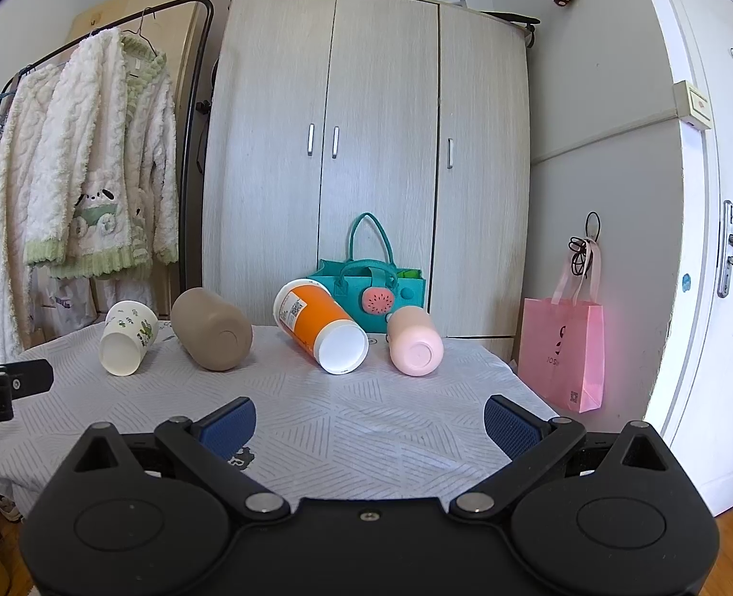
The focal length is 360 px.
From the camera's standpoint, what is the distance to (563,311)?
2.730 feet

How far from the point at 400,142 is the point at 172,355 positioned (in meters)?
0.896

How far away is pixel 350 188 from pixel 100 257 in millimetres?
704

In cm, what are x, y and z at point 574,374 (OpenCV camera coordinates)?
(50.4, 17.9, 74.2)

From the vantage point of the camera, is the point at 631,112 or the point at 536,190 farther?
the point at 536,190

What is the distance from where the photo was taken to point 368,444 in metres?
0.250

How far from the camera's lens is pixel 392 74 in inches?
37.85

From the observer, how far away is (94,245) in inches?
24.62

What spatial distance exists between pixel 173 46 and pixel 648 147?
1469mm

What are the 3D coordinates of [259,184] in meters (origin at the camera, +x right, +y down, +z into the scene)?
(-0.311, -0.333, 0.969)

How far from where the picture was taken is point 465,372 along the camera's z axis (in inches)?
16.10

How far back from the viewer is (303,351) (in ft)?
1.445

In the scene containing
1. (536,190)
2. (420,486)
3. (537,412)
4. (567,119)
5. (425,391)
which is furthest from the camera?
(536,190)

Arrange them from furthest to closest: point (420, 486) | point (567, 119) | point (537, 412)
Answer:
point (567, 119)
point (537, 412)
point (420, 486)

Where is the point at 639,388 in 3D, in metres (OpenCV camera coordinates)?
(0.595, 0.187, 0.585)

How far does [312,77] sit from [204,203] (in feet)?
1.642

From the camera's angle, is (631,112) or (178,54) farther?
(178,54)

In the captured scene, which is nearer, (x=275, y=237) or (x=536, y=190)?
(x=275, y=237)

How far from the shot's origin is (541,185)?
107.6 cm

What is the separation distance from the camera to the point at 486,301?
115.6cm

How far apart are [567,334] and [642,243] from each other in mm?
307

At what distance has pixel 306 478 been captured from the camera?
205 millimetres

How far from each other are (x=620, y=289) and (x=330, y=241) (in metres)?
0.797
